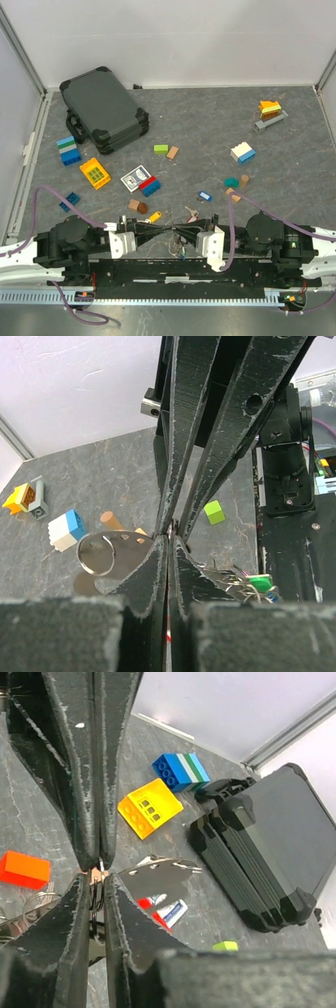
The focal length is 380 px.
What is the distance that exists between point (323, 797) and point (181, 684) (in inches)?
15.40

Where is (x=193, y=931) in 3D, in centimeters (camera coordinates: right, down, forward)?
(3.4, 12.9, 55.6)

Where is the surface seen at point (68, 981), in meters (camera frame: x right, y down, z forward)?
(-0.016, 0.023, 0.061)

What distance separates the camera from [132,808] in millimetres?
561

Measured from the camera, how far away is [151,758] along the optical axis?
0.704 m

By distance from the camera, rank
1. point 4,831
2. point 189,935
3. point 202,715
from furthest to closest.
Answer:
point 202,715
point 189,935
point 4,831

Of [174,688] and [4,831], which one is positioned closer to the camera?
[4,831]

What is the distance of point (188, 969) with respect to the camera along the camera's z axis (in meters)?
0.034

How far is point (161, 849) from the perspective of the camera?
59.5 centimetres

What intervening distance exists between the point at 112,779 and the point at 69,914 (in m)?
0.058

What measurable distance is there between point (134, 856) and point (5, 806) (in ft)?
0.637

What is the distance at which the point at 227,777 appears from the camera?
863 mm

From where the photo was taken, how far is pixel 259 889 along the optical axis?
23.71 inches

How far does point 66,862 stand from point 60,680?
0.358m

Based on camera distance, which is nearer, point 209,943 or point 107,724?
point 107,724

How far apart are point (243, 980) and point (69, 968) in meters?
0.039

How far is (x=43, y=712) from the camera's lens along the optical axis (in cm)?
15.2

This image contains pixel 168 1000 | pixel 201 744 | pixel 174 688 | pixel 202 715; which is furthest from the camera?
pixel 201 744

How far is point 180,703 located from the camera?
83.4 centimetres

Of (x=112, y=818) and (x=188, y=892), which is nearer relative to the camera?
(x=112, y=818)

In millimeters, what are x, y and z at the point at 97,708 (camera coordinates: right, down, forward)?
(-25, -47, 133)

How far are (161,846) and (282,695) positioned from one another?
495mm

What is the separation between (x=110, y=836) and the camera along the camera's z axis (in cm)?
14.2
